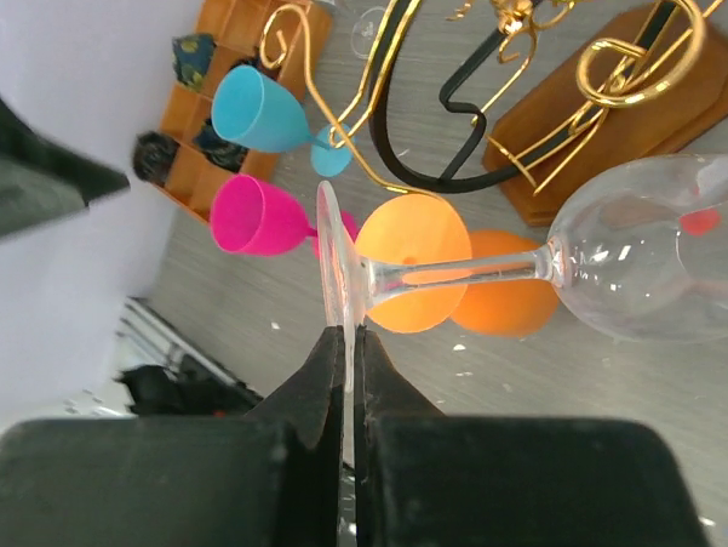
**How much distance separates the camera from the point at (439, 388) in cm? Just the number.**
52.0

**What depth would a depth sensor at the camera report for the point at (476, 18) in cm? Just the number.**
54.2

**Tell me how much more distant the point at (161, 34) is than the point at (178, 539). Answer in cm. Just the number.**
75.3

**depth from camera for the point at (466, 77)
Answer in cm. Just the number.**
31.6

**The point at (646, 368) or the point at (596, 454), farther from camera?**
point at (646, 368)

